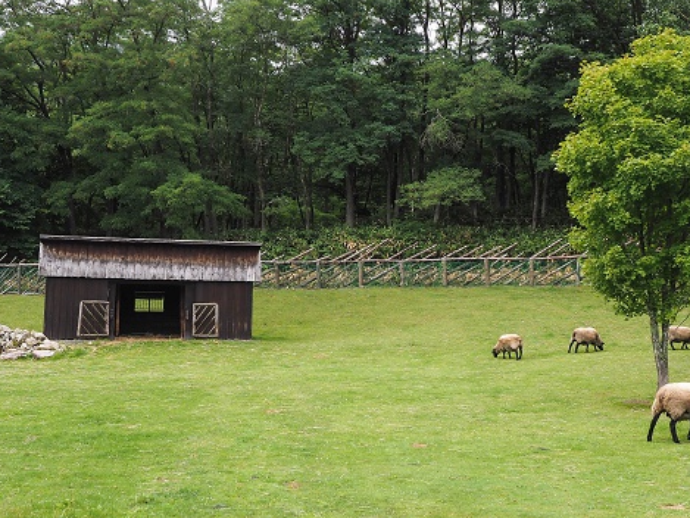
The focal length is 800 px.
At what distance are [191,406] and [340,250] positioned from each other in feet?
123

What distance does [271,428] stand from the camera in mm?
18123

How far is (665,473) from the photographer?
528 inches

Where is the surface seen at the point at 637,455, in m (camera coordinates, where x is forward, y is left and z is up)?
(14.82, -5.52, -3.70)

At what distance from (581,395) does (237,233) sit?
50858 millimetres

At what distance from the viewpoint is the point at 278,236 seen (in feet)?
211

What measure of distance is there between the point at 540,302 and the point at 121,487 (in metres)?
34.1

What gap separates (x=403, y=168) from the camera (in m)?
74.2

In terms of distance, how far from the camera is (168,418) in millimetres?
19621

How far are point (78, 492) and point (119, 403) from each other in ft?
27.8

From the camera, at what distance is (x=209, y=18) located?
218 ft

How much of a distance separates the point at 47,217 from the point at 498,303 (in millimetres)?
45147

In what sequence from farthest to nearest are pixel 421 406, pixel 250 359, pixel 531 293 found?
pixel 531 293
pixel 250 359
pixel 421 406

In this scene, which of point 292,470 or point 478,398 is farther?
point 478,398

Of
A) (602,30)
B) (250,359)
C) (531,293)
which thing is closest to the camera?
(250,359)

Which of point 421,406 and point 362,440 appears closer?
point 362,440

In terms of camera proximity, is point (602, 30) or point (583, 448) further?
point (602, 30)

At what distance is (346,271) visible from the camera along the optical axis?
5272cm

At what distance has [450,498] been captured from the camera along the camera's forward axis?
12.4 meters

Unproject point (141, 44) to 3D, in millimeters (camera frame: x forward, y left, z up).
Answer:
(64188, 16088, 17069)

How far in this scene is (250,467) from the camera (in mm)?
14701

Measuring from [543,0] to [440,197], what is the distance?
725 inches

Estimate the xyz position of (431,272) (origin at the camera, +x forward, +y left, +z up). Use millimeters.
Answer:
(51643, -5669, -895)
